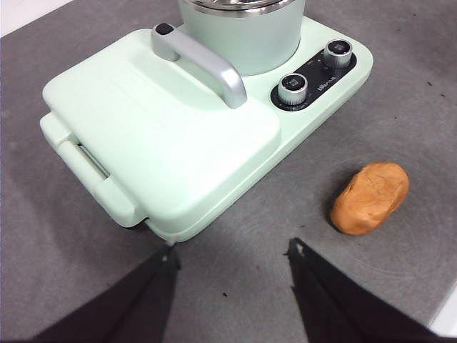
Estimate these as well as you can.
width (the potato):
4.9 cm.
the knob located at (293, 87) width across:
3.2 cm.
the potato tip-to-tip length:
9.0 cm.
camera depth of the knob located at (293, 87):
37.0 cm.
